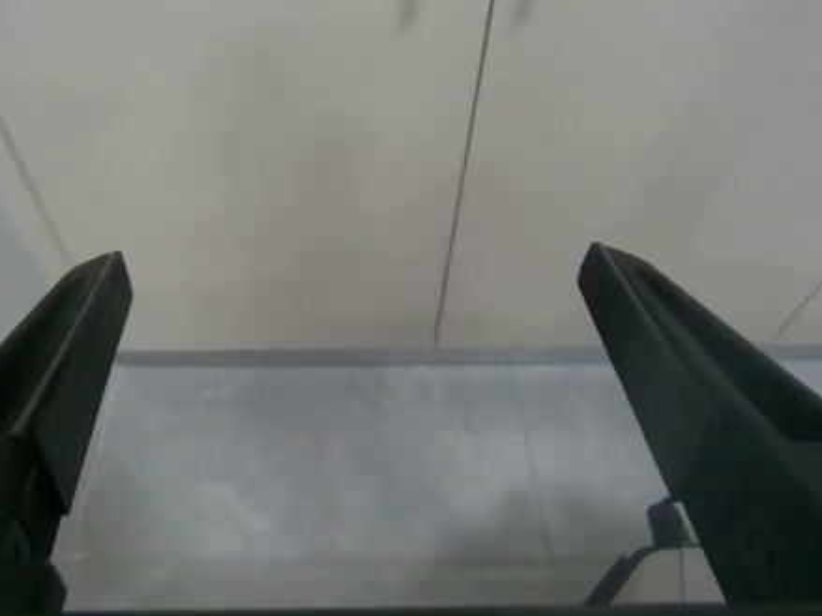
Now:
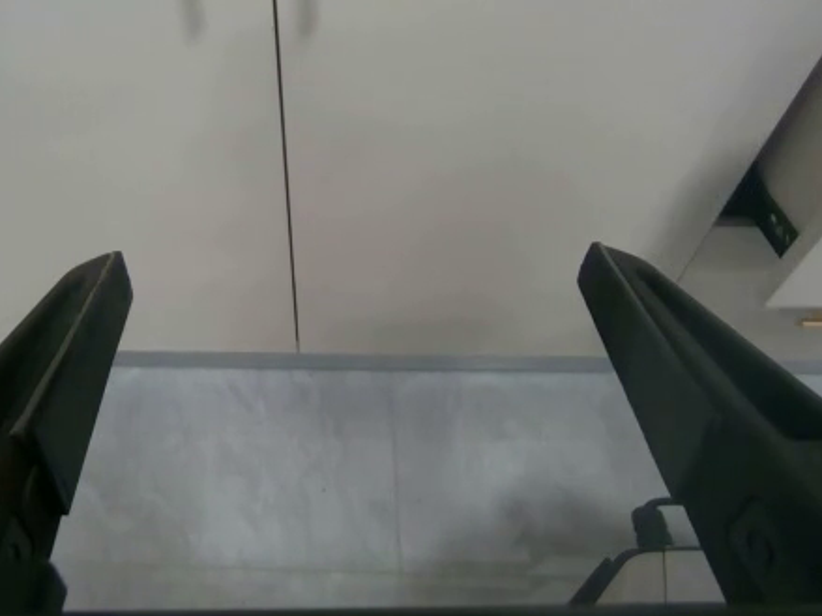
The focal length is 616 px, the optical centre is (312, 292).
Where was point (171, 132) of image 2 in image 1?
[353, 132]
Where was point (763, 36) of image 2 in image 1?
out of view
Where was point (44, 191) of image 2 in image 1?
[214, 194]
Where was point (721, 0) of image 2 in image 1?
out of view
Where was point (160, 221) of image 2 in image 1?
[321, 221]
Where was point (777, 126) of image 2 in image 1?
out of view
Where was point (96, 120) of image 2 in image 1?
[282, 123]
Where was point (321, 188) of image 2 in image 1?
[487, 183]
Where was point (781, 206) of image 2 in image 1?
out of view
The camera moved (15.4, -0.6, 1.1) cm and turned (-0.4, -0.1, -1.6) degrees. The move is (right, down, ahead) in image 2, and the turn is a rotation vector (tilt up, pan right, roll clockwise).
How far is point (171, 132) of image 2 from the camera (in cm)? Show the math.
In image 1: (353, 132)
Lens distortion: small
Without the rotation = (353, 132) rotated by (0.4, 0.1, 1.6) degrees = (359, 129)
Shift in x = 359 − 171 = 188 px
Pixels from centre = 359 − 312 = 47 px
Depth = (focal length × move right − pixels from centre × move ahead) / shift = (616 × 15.4 − 47 × 1.1) / 188 = (9486.4 − 51.7) / 188 = 9434.7 / 188 = 50.2 cm
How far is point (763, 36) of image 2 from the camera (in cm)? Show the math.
In image 1: out of view, so can't triangulate
Depth by eye ≈ 43.6 cm
